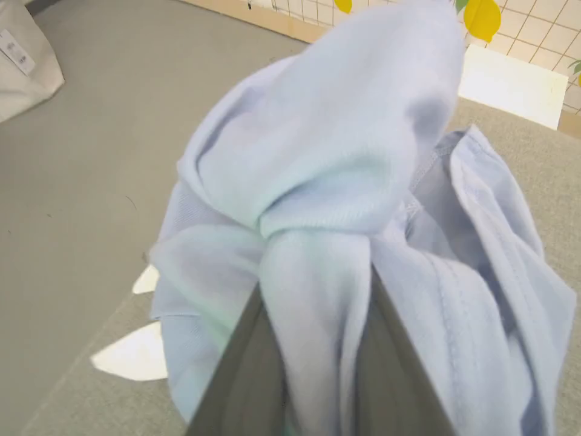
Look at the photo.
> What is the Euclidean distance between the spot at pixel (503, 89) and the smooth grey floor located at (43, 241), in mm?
around 1065 mm
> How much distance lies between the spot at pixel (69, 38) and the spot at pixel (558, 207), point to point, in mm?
around 1495 mm
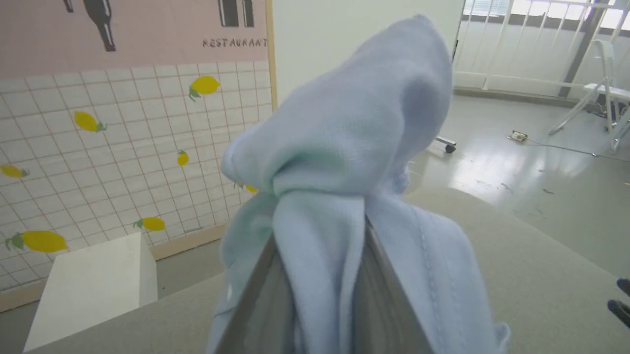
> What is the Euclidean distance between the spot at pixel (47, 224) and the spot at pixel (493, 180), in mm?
around 1893 mm
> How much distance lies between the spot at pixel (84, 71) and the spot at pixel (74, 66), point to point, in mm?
around 19 mm
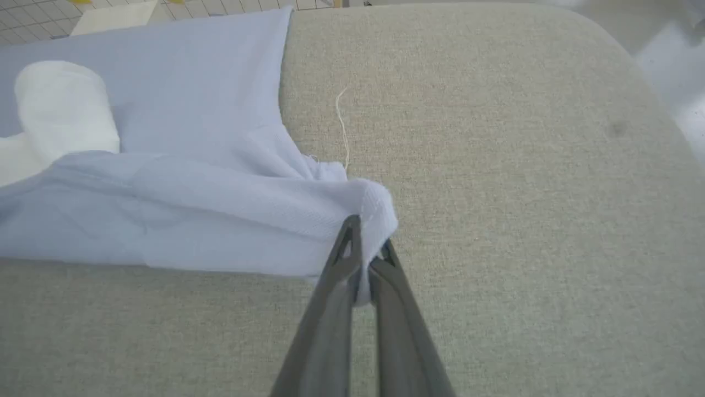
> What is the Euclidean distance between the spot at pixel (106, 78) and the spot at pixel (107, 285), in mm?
around 198 mm
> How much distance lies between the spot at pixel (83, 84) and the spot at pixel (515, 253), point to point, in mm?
around 324 mm
